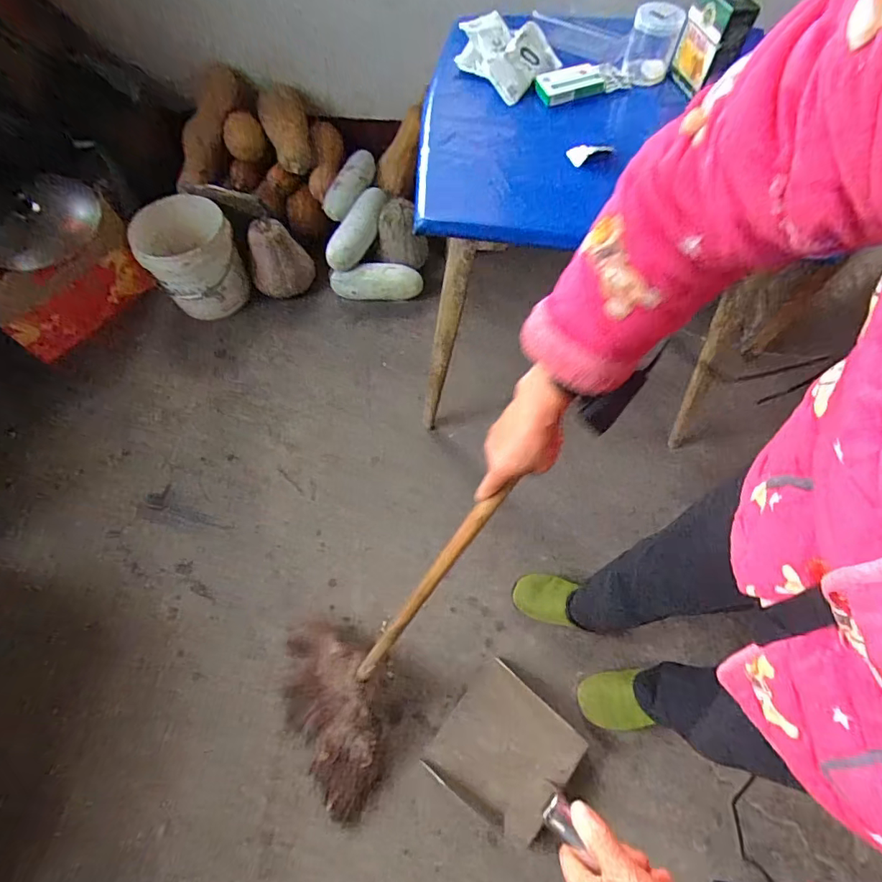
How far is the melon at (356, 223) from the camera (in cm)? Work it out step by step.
Edge pixels: (384, 191), (331, 269)
Real span ≈ 30.6 cm
Apparent span = √((384 - 331)² + (269 - 191)²) = 94 px
Focal length ≈ 490 px
Depth = focal length · real span / apparent span = 490 · 30.6 / 94 = 159.5 cm
